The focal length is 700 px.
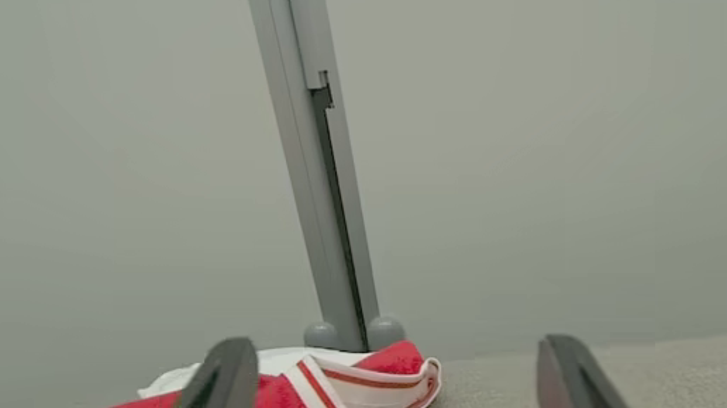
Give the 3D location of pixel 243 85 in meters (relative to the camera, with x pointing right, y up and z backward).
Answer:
(-0.115, 0.111, -0.685)

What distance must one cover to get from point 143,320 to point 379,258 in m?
0.277

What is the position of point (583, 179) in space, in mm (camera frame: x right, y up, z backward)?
(209, 23, -662)

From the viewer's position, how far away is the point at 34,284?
77.2cm

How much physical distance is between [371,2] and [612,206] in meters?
0.294

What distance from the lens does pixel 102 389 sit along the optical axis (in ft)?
2.614

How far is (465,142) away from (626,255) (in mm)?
194

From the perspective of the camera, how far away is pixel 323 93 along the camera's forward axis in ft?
2.226

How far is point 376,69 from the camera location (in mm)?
664

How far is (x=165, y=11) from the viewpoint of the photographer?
0.677 metres

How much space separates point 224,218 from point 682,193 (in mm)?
450

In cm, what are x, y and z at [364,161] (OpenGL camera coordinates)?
(0.0, 4.1, -68.8)

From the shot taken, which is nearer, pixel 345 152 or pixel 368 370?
pixel 368 370

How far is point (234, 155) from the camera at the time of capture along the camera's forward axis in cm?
70.4

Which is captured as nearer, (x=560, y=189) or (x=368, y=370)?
(x=368, y=370)

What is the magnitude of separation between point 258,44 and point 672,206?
16.52 inches

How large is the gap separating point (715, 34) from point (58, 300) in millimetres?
712

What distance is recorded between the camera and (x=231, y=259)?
28.86 inches

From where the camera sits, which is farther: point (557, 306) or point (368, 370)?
point (557, 306)

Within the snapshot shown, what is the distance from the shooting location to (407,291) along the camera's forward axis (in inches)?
28.18

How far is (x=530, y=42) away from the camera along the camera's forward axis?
2.098ft
